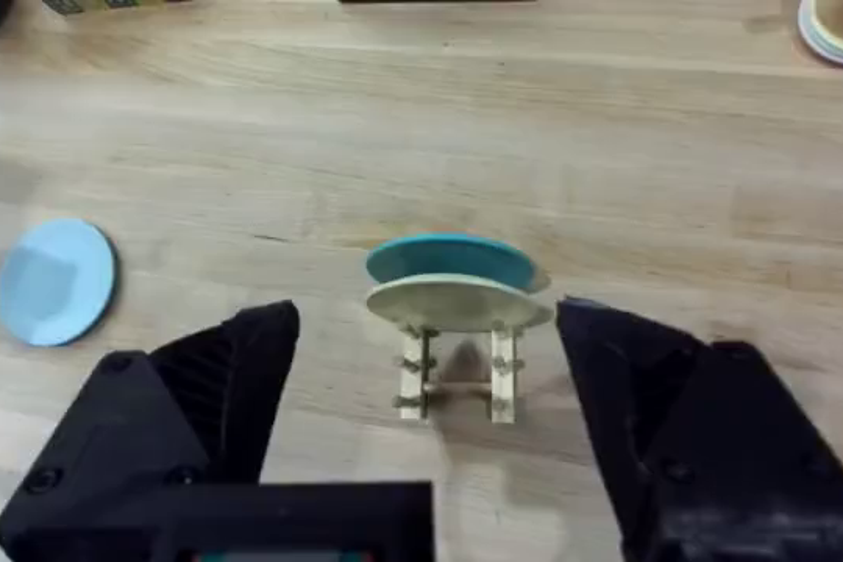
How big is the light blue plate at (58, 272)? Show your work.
Real span ≈ 11.6 cm
Edge pixels: (9, 329), (102, 236)
Span in pixels = √((102 − 9)² + (329 − 236)²) = 132 px
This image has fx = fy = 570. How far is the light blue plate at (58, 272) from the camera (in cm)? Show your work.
Distance = focal length × real span / span in pixels = 570 × 11.6 / 132 = 50.1 cm
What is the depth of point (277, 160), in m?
0.503
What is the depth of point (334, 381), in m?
0.451
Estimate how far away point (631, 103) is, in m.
0.460
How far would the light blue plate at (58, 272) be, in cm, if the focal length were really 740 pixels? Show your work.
Distance = focal length × real span / span in pixels = 740 × 11.6 / 132 = 65.0 cm
